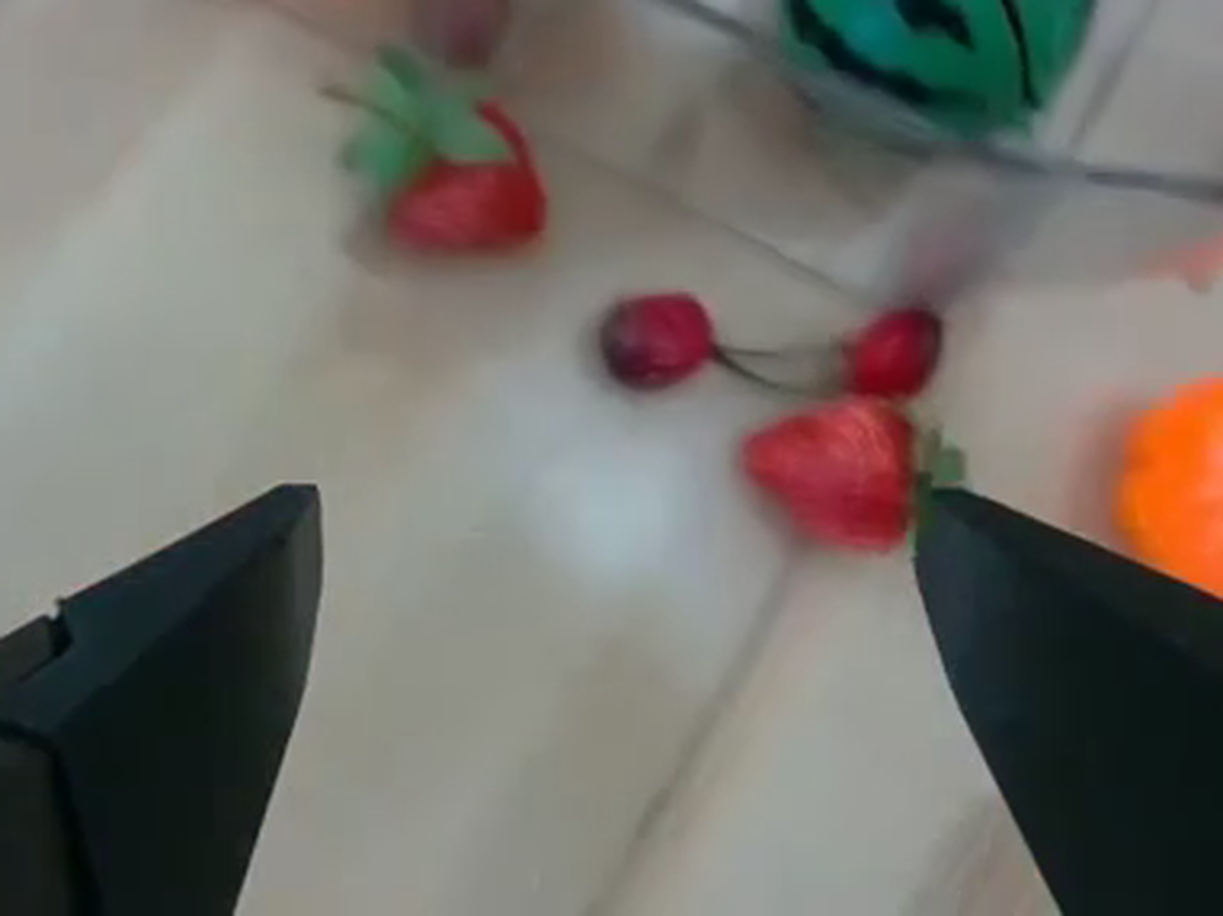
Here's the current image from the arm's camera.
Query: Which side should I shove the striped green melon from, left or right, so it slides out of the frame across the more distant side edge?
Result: right
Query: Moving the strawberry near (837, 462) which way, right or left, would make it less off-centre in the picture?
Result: left
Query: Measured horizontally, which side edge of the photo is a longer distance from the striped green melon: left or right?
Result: left
